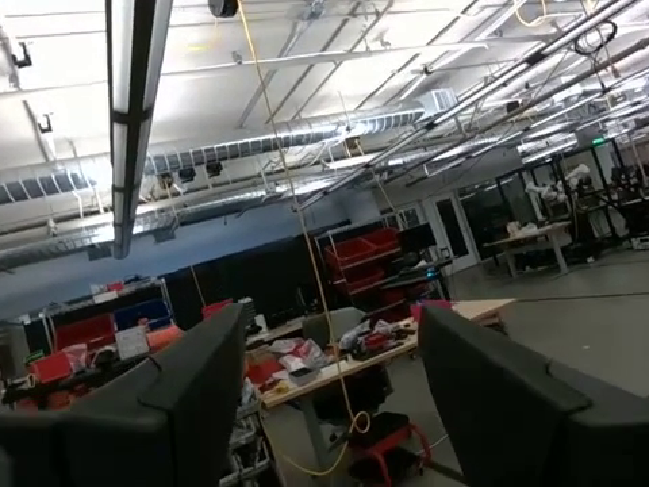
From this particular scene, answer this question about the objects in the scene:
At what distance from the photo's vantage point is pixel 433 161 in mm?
5991

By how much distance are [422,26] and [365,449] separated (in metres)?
3.29

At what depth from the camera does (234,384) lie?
9.2 cm

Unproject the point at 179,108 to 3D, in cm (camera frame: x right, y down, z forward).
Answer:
(-123.9, -114.4, 363.2)

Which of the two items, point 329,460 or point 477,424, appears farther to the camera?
point 329,460

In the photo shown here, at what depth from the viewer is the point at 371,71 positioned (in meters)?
4.20

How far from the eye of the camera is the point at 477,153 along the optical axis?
6017 mm

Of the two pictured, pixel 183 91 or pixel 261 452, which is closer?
pixel 261 452

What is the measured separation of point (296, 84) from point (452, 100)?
84.71 inches

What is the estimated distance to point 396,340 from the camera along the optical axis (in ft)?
8.83

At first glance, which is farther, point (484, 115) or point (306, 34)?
point (484, 115)

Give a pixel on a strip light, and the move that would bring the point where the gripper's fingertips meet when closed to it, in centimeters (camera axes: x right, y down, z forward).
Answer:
(131, 94), offset (-81.9, -65.3, 168.1)

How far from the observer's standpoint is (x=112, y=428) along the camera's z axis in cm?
4.3

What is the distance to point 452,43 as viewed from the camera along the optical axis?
4.00 meters

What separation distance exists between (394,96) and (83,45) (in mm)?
3324

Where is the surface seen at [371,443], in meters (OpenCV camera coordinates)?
(0.255, 1.111, 2.456)

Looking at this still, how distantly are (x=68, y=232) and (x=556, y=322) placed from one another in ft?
16.23

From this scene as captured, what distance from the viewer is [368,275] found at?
5145 mm
